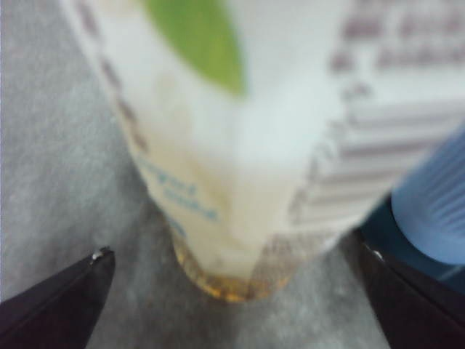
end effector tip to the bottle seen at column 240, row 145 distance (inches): 3.1
